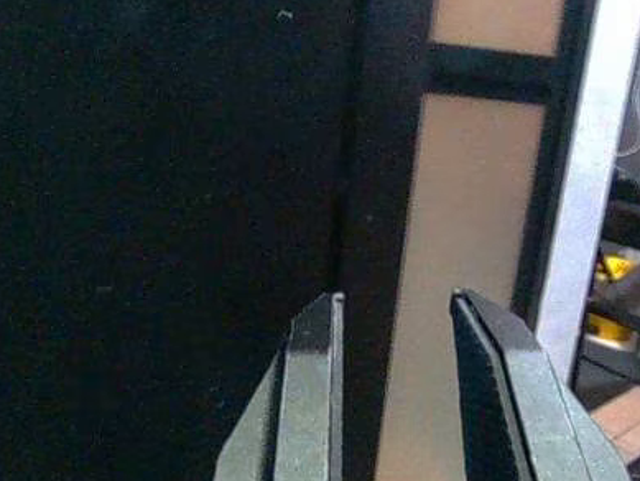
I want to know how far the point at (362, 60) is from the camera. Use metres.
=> That's 0.568 m.
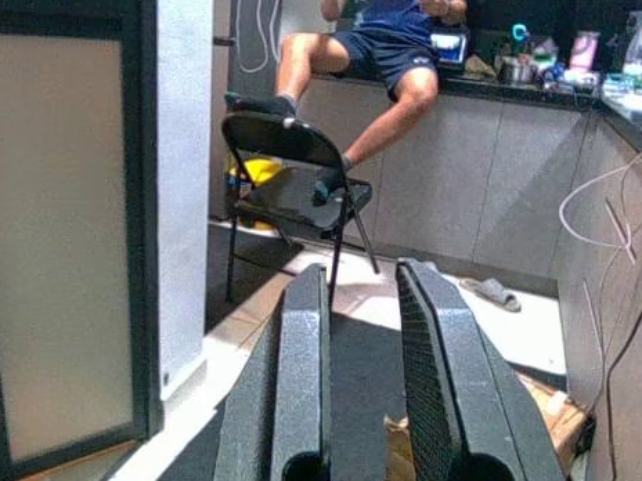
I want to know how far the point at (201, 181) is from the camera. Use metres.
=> That's 1.247 m.
